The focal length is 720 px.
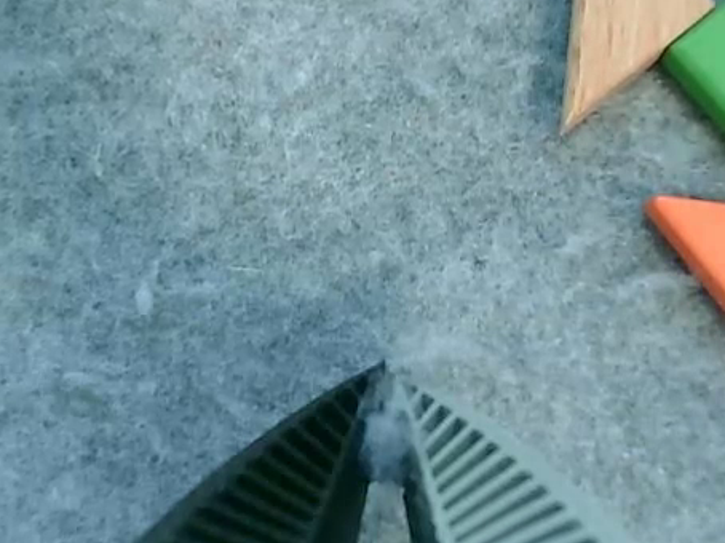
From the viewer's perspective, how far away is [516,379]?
13.0 cm

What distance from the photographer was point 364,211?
13.8 centimetres

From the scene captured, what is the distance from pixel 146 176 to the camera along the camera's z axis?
146 mm

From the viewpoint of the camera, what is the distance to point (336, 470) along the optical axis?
10.3cm

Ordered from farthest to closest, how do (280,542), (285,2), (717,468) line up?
1. (285,2)
2. (717,468)
3. (280,542)

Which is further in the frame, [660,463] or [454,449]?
[660,463]

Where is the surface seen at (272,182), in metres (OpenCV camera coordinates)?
(-0.017, -0.017, 0.141)

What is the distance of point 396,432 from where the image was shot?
0.113m

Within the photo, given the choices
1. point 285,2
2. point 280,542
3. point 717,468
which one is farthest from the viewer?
point 285,2

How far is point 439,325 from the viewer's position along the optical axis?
5.24 inches

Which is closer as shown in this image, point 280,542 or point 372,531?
point 280,542

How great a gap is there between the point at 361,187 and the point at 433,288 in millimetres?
24

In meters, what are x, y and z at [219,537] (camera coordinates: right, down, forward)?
(-0.017, 0.033, 0.090)

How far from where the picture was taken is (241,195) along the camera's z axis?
0.467 feet

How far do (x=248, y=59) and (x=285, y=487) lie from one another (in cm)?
8.5

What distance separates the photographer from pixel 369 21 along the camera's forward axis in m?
0.141

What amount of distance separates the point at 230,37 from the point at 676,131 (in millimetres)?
88

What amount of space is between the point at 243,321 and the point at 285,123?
0.129 ft

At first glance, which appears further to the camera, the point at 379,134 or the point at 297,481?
the point at 379,134

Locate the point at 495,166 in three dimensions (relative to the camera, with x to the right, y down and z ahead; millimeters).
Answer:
(25, -20, 134)

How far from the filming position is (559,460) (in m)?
0.127

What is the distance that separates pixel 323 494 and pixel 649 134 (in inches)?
3.39
